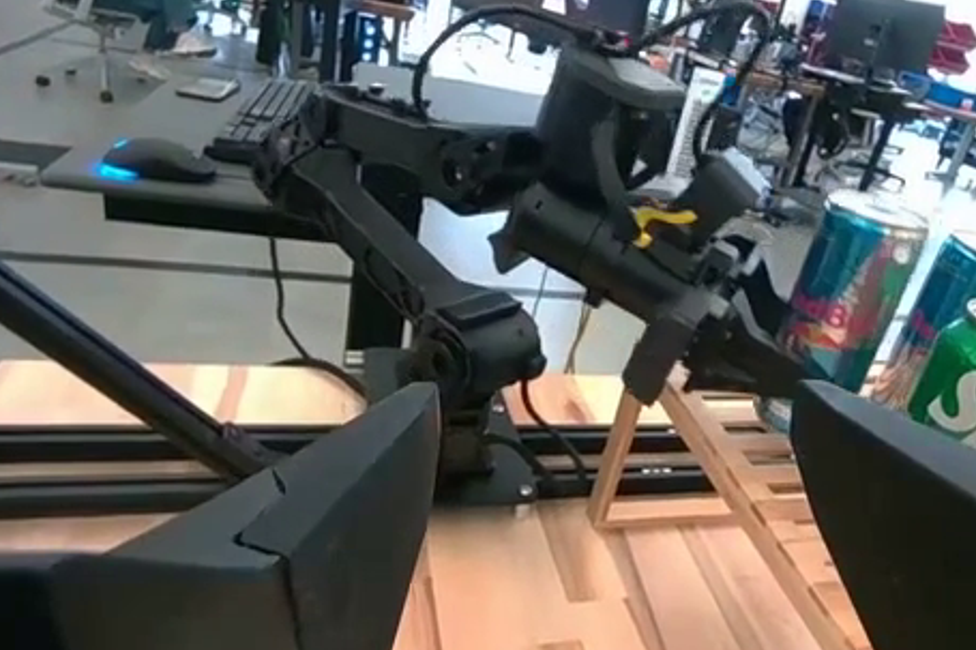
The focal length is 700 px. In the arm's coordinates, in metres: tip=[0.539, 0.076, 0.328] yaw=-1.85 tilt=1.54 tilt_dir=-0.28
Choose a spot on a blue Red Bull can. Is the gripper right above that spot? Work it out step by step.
Blue Red Bull can: pixel (871, 232)
Going straight down, the gripper lands: below the picture
Gap right in the picture ~ 0.158 m
Gap up in the picture ~ 0.247 m
Picture right, in the arm's axes = (cos(yaw), sin(yaw)) = (cos(-1.85), sin(-1.85)) = (-0.276, -0.961)
Picture up, in the arm's axes = (-sin(yaw), cos(yaw)) = (0.961, -0.276)
Move = gap right * picture right + gap up * picture up = 0.158 * (-0.276, -0.961) + 0.247 * (0.961, -0.276) = (0.194, -0.220) m
Goal = tip + move = (0.539, 0.076) + (0.194, -0.220) = (0.733, -0.144) m
Distance to move = sqrt(0.194**2 + (-0.220)**2) = 0.293 m
Lined up (within 0.02 m)? 0.293 >= 0.02, so no
